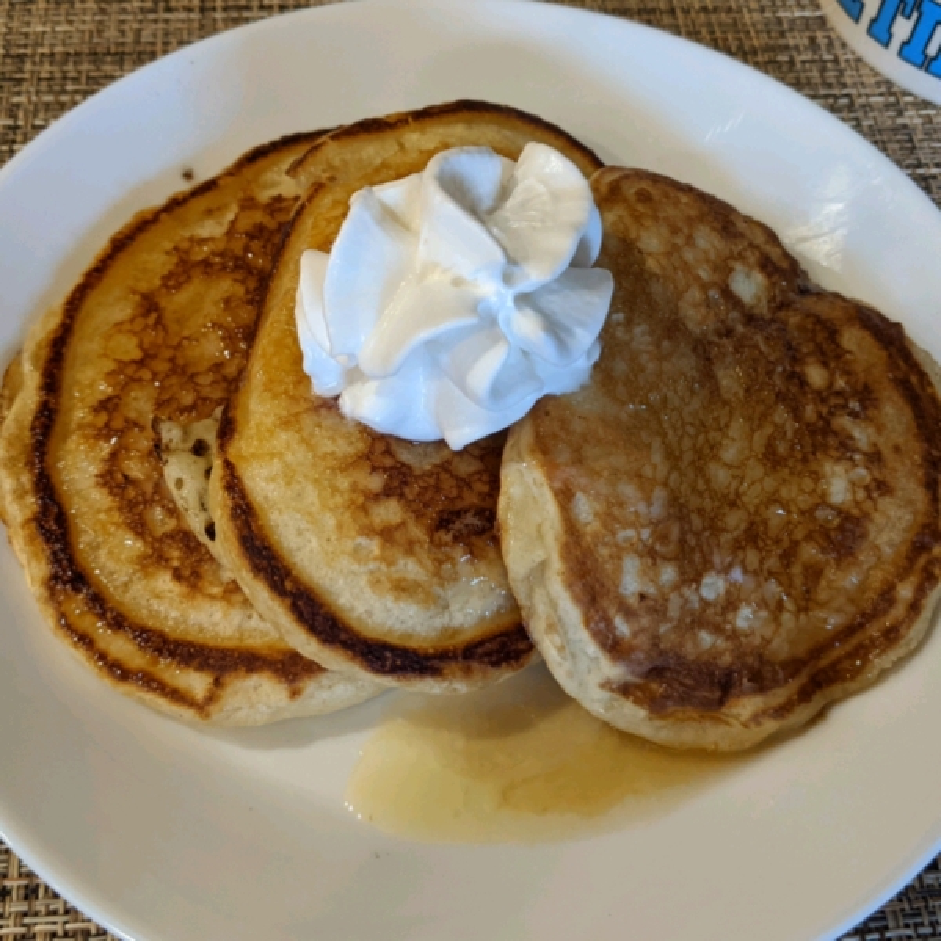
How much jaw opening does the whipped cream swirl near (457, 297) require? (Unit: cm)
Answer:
6.3
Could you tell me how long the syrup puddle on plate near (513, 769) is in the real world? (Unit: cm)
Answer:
8.0
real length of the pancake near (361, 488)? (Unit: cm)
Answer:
11.1
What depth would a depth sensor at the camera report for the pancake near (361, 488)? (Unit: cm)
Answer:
27.3
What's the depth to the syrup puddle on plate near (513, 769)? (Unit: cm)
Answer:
28.2
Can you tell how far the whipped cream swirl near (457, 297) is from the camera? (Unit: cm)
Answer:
25.1
